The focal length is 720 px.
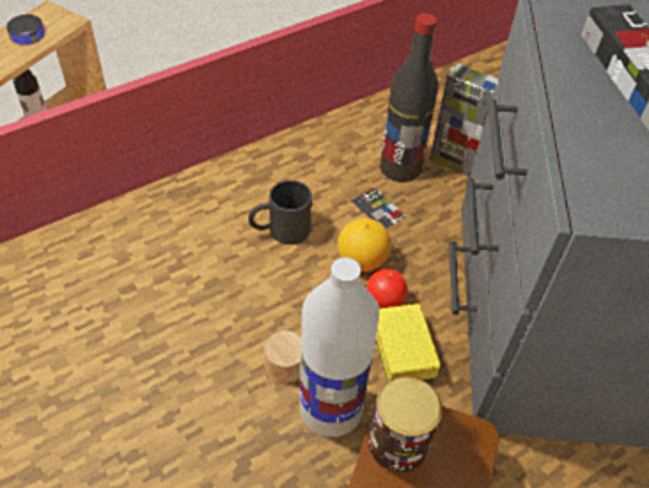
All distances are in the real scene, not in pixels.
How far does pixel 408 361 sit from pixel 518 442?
7.12 inches

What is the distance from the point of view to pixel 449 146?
1.287m

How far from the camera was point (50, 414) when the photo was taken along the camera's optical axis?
0.974 meters

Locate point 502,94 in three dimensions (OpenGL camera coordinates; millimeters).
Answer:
(240, 200, -997)

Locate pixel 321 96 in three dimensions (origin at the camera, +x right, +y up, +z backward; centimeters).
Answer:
(-0.6, 29.5, -146.7)

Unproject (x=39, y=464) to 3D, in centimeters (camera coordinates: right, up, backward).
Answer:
(-37.5, -29.0, -92.8)

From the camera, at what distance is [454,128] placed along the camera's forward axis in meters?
1.255

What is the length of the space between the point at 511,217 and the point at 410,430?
0.935 feet

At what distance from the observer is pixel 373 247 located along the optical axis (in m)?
1.106

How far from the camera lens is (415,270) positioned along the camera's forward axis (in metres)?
1.166

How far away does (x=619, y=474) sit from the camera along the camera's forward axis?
37.79 inches

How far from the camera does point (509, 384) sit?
0.889 meters

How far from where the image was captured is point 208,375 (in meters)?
1.026

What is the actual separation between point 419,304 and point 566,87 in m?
0.421

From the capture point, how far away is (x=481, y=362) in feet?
3.192
